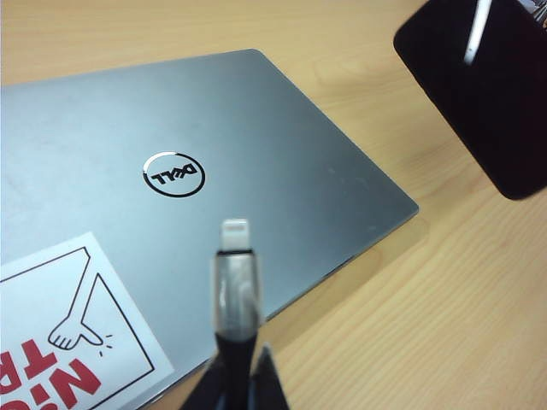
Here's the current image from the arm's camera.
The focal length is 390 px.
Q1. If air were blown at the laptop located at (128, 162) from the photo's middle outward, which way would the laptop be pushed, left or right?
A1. left

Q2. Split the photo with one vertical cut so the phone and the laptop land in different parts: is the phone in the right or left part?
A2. right

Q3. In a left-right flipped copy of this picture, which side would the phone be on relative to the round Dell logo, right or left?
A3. left

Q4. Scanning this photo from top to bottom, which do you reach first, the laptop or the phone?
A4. the phone

